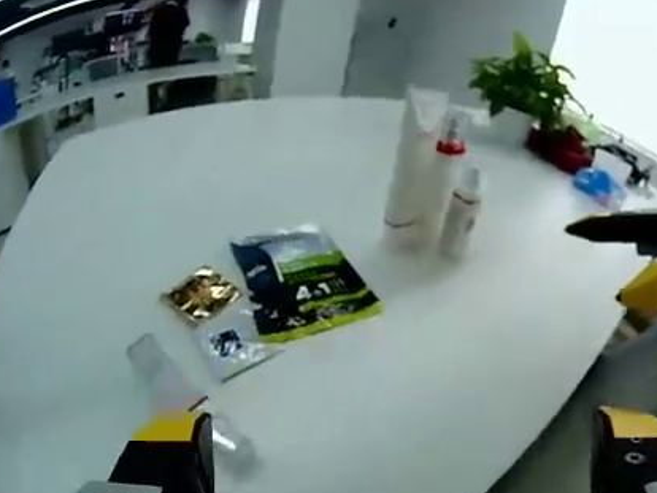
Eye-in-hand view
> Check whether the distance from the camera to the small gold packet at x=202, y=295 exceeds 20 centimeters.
yes
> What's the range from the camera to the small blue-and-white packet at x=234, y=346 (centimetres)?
26.2 centimeters
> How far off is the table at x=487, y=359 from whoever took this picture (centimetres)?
26.3 centimeters
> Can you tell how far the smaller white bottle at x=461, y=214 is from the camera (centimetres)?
34.6 centimeters
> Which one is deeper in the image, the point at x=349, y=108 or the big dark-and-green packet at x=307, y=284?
the point at x=349, y=108
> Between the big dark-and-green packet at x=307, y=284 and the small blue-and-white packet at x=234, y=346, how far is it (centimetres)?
9.9 centimeters
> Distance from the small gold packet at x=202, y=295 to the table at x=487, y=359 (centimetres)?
27.3 centimeters
